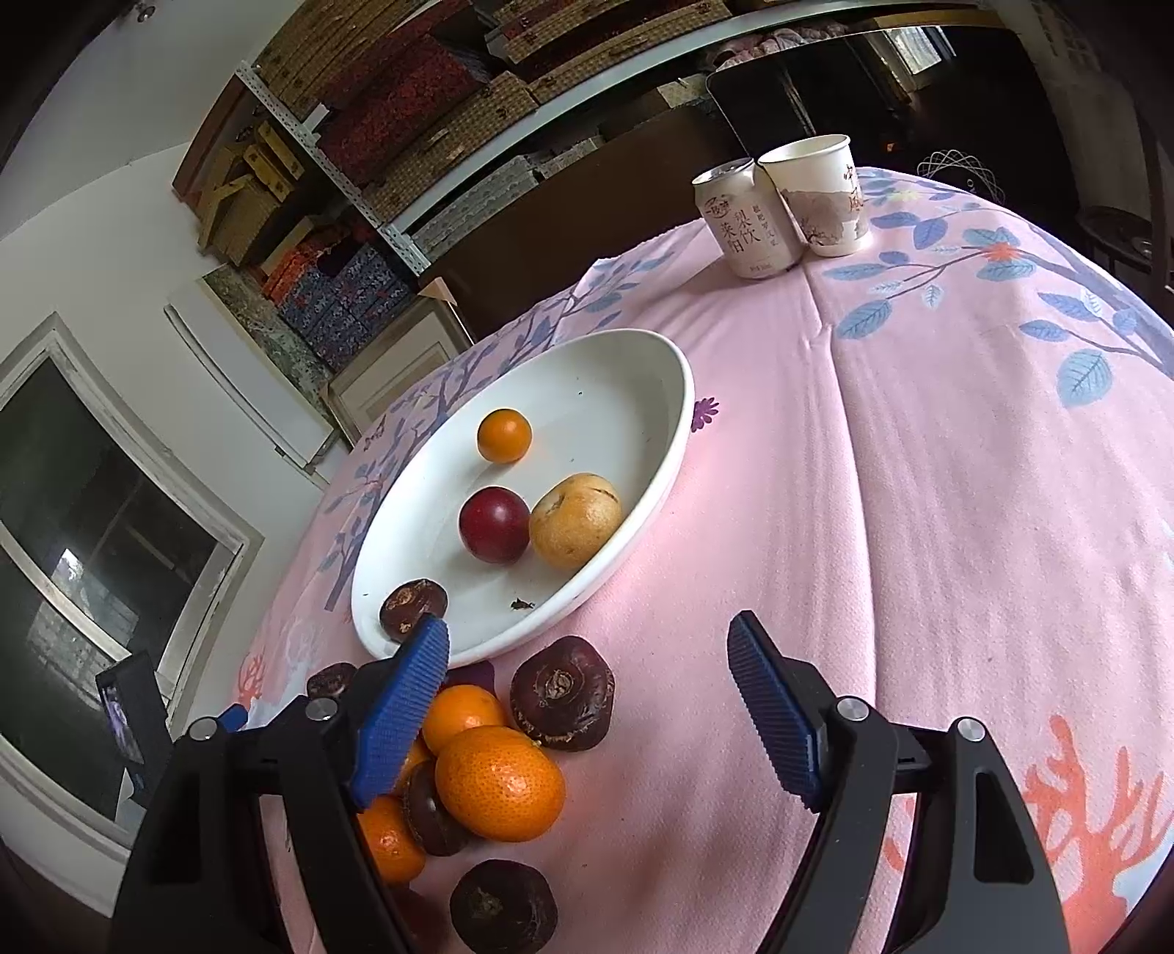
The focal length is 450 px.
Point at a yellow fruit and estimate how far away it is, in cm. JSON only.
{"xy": [575, 520], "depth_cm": 18.4}
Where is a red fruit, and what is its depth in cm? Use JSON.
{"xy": [494, 524], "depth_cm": 22.7}
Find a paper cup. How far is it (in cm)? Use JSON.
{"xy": [818, 192], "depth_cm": 22.3}
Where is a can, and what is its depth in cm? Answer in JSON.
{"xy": [745, 219], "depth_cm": 26.6}
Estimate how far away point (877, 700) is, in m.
0.10
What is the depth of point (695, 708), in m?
0.14
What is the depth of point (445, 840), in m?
0.13
